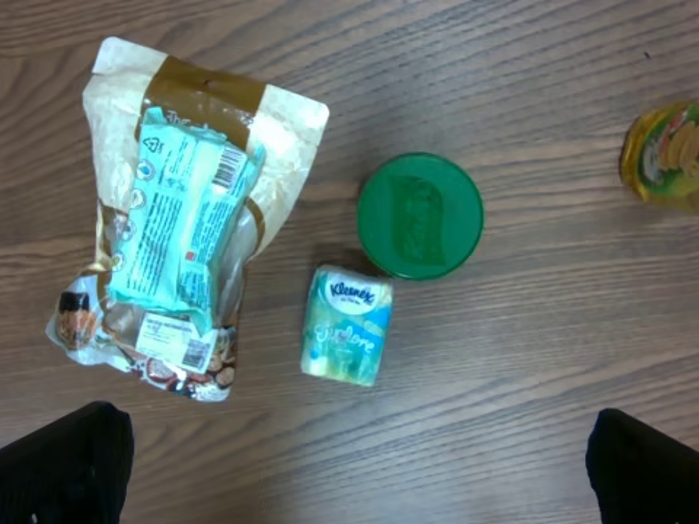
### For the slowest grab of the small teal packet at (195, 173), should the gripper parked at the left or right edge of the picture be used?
right

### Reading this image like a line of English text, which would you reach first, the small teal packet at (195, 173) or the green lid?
the small teal packet

